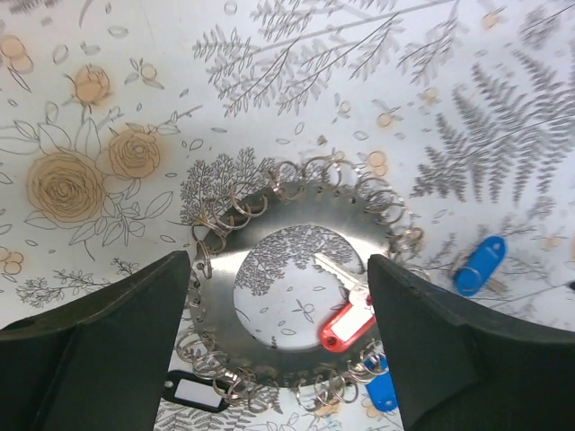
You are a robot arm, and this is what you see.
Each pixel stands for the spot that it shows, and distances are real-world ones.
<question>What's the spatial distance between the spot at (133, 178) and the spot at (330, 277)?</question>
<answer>0.13 m</answer>
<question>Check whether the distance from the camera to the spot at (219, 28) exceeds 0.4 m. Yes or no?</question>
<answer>No</answer>
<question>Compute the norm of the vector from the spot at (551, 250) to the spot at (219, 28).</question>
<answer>0.27 m</answer>
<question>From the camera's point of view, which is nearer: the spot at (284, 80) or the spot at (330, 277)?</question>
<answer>The spot at (284, 80)</answer>
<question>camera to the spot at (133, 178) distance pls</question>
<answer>0.19 m</answer>
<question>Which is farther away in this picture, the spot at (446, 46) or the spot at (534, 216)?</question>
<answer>The spot at (534, 216)</answer>
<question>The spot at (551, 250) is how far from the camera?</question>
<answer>0.26 m</answer>
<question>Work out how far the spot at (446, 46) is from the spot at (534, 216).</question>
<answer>0.14 m</answer>
